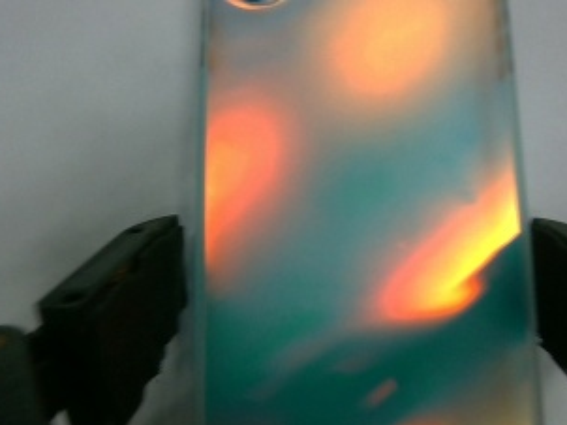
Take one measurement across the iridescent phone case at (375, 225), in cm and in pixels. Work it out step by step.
Physical span ≈ 6.6 cm
Endpoints: (205, 225), (521, 225)
Span in pixels = 521 − 205 = 316 px
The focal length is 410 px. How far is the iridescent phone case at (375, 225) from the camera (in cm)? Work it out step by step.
Distance = focal length × physical span ÷ span in pixels = 410 × 6.6 ÷ 316 = 8.6 cm
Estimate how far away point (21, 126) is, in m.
0.103
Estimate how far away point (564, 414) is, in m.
0.093
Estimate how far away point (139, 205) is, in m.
0.101
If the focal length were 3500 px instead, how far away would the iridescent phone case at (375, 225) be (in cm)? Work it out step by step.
Distance = focal length × physical span ÷ span in pixels = 3500 × 6.6 ÷ 316 = 73.1 cm
